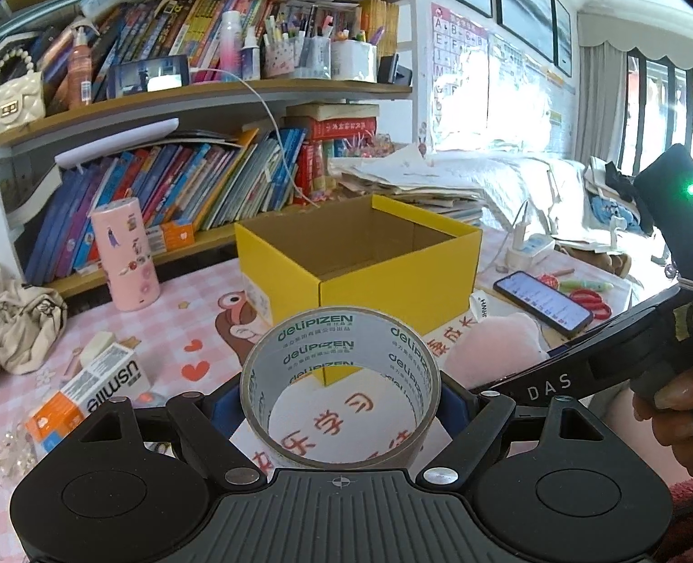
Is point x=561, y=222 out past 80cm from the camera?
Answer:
yes
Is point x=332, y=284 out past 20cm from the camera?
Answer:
yes
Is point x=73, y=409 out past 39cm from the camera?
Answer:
no
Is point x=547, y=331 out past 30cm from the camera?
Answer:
yes
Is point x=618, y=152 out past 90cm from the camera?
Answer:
yes
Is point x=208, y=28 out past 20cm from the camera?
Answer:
yes
